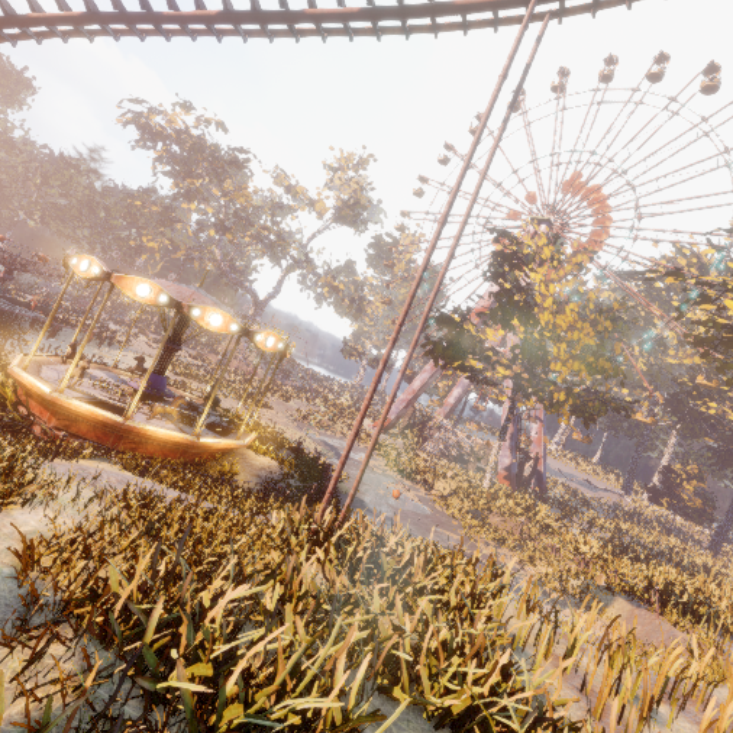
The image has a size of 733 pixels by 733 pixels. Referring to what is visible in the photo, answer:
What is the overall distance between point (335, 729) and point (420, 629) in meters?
3.21

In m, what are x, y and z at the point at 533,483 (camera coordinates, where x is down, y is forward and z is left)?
(11.48, 46.22, -16.82)

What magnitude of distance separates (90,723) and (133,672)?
589 mm

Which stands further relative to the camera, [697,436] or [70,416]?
[697,436]

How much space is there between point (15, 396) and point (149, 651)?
12790 mm

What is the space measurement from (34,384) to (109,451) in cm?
270

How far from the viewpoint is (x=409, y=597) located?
323 inches

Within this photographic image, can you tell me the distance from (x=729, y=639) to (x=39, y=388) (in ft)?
78.9

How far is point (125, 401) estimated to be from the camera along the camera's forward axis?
15.6m

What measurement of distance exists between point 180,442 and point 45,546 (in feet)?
24.8

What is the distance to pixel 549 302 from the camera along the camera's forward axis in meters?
26.2

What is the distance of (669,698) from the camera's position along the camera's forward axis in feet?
32.0

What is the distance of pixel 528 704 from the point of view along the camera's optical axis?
6.39 meters

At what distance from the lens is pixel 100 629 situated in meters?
5.52

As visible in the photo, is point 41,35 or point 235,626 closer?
point 235,626

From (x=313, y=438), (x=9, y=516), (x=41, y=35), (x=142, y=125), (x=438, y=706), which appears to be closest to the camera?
(x=438, y=706)

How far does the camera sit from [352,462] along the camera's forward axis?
3021 centimetres

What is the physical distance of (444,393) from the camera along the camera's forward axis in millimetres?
71759

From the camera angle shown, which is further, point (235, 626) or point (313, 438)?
point (313, 438)

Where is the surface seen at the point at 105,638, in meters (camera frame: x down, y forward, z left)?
(2.94, 5.53, 2.83)

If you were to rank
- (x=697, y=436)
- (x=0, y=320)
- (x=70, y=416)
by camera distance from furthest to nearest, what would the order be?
(x=697, y=436) > (x=0, y=320) > (x=70, y=416)

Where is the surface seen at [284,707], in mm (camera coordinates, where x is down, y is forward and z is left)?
(3518, 5190, 823)

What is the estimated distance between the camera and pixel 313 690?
214 inches
